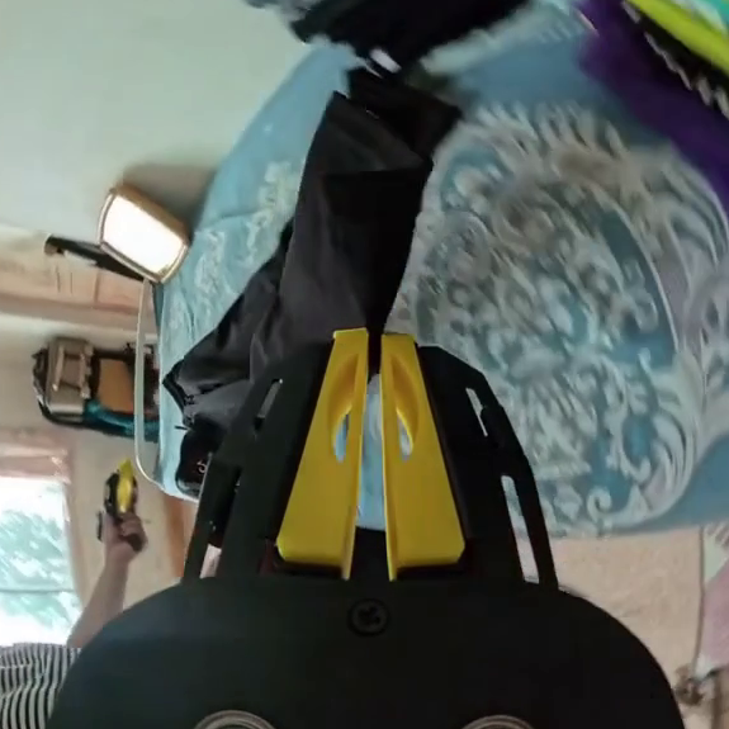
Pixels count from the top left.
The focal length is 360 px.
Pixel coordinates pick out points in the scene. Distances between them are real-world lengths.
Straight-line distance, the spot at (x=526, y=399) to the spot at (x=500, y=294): 10.5 cm.
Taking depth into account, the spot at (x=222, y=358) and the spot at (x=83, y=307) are 206.3 cm apart.
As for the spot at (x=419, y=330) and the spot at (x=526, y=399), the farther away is the spot at (x=419, y=330).
